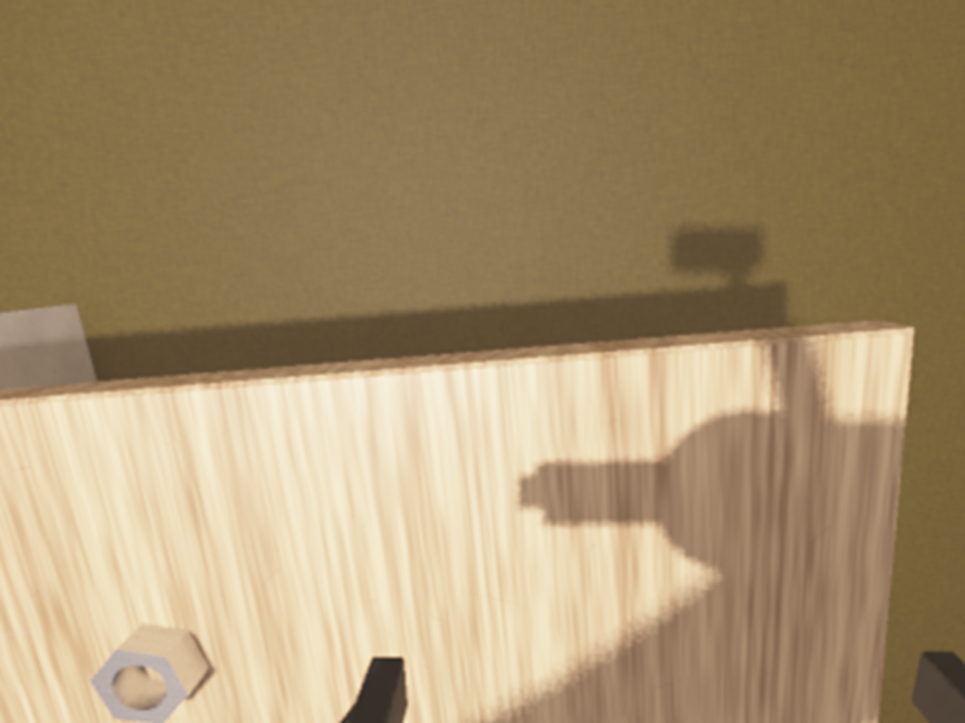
The lateral move that lines the hand up with the nut at (146,690) is 17.9cm left.
Relative to the end effector, the spot at (42,578) falls on the left.
The spot at (134,578) lies roughly 22.5cm from the fingertips.
From where the picture was taken, the spot at (42,578) is about 24.3cm away.
The TCP, moving up or down in the tool frame to center on the nut at (146,690), needs to go 9.9cm down.
